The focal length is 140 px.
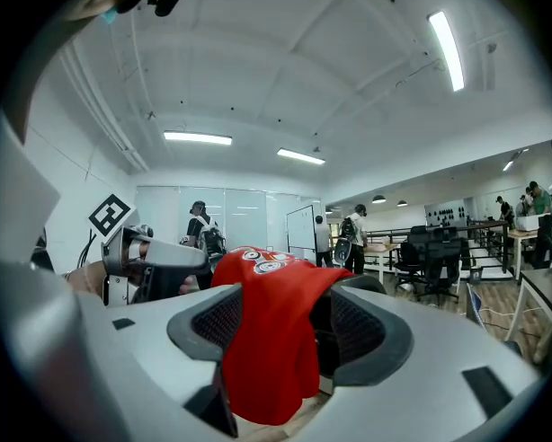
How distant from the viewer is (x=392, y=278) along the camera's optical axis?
2.38 m

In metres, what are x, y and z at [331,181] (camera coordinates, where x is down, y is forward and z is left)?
(-1.433, 4.513, -1.975)

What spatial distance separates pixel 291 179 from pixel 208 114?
298.6 cm

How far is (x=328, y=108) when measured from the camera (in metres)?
2.38

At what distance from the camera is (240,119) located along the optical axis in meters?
2.60

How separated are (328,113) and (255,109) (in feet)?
5.47

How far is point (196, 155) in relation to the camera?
313.1 centimetres

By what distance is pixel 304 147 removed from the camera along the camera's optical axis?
3.61m

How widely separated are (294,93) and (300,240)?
10.617 feet

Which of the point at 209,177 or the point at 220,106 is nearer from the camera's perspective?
the point at 220,106

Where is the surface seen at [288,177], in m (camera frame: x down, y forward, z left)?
(-1.419, 4.262, -0.390)

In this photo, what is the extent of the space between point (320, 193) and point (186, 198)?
428.2 centimetres

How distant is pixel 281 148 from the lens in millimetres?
2629

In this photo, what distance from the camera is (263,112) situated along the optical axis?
8.319 ft

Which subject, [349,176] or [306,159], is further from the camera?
[349,176]

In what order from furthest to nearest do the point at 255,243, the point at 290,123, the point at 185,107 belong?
the point at 255,243 > the point at 290,123 > the point at 185,107

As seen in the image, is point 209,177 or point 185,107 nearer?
point 185,107

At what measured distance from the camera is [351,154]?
11.950 ft

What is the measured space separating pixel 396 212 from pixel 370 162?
429.1 cm

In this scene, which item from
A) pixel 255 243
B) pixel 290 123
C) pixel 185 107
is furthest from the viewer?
pixel 255 243

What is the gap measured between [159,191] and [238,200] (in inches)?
80.20

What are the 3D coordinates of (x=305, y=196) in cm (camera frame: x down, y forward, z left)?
(-84.2, 449.1, -99.3)

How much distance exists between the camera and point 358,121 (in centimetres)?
259.2
